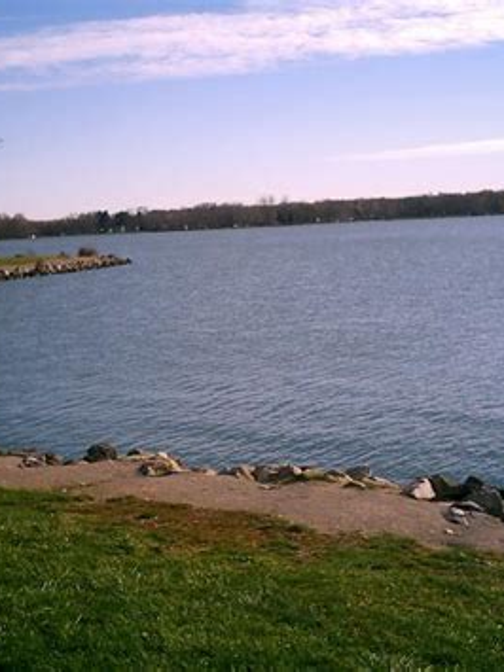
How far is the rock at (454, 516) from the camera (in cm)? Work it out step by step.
Edge pixels: (443, 512), (469, 519)
True size: about 34.4 cm
Size in pixels = sqrt((469 - 443)^2 + (519 - 512)^2) = 27 px
Focal length: about 940 px
Distance from the camera = focal length * true size / size in pixels = 940 * 34.4 / 27 = 1197.6 cm
